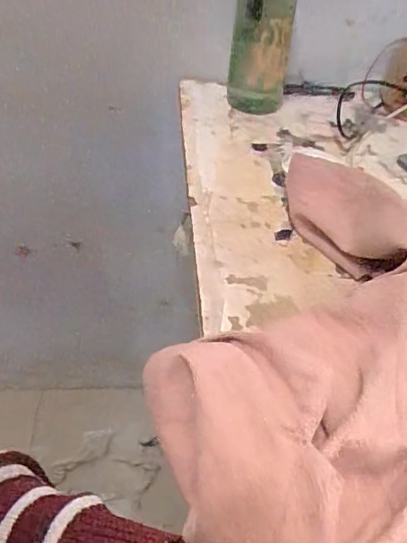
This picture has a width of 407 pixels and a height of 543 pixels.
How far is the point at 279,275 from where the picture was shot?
1.548ft

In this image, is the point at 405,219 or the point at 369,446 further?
the point at 405,219

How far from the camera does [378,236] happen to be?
0.456 m

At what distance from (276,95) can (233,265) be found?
332mm

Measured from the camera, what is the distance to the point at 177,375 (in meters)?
0.332

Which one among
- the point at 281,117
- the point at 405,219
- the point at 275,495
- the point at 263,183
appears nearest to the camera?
the point at 275,495

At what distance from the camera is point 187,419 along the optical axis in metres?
0.338

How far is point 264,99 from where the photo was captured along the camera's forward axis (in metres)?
0.725

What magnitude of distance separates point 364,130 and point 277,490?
0.531 meters

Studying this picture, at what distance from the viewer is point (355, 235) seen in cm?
48.3

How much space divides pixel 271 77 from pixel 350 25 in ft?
0.398

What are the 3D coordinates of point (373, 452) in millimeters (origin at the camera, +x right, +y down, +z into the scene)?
(102, 108, 302)

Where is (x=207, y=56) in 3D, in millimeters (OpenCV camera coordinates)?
(6, -290, 714)

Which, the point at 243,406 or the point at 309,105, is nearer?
the point at 243,406

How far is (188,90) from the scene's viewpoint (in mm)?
719

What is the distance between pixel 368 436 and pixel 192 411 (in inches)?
4.41

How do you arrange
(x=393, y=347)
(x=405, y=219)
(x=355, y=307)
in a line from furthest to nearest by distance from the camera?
(x=405, y=219), (x=355, y=307), (x=393, y=347)

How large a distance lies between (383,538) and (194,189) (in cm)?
38.9

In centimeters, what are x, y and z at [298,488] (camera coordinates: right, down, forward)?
(5.4, 12.3, 28.5)

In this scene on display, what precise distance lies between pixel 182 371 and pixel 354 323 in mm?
138

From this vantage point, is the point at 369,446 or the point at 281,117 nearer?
the point at 369,446

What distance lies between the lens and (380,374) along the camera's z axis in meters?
0.334

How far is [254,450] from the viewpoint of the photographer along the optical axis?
0.980 feet
